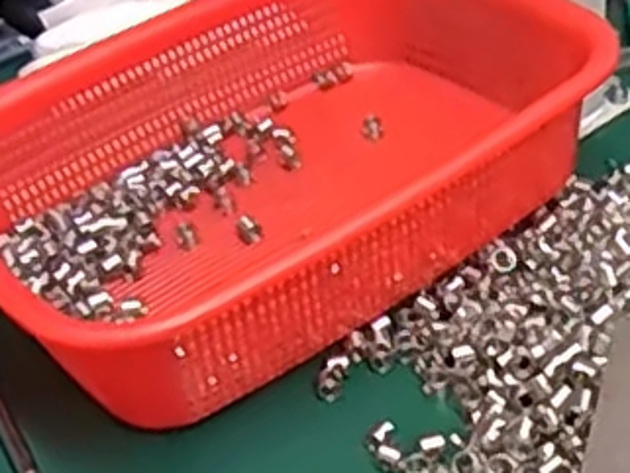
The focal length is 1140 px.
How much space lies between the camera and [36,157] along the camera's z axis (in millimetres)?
561

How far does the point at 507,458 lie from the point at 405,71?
0.272 m

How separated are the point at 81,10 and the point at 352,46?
21.5cm

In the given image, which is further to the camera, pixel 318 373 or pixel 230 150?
pixel 230 150

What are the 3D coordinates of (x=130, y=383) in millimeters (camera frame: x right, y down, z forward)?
(-71, 56, 439)

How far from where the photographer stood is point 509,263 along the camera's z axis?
18.86 inches

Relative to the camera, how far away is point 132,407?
445mm

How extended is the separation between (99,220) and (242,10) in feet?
0.466

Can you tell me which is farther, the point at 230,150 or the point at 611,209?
the point at 230,150

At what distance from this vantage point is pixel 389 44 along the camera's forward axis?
0.622 metres

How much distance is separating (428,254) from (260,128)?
0.157 m

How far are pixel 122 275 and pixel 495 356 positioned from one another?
175 mm

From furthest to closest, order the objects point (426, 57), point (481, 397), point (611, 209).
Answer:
1. point (426, 57)
2. point (611, 209)
3. point (481, 397)

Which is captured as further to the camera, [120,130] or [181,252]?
[120,130]

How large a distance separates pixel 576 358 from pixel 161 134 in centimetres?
27.3

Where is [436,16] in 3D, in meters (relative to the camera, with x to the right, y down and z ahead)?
(0.065, -0.118, 0.605)

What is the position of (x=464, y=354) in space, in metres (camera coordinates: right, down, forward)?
(0.059, 0.047, 0.451)

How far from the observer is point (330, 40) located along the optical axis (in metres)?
0.621

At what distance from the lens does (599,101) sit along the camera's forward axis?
603 mm

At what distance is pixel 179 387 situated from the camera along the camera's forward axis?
437mm

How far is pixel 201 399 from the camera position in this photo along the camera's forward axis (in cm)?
44.4

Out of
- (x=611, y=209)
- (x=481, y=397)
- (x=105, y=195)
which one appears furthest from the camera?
(x=105, y=195)

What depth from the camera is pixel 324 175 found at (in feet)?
1.857
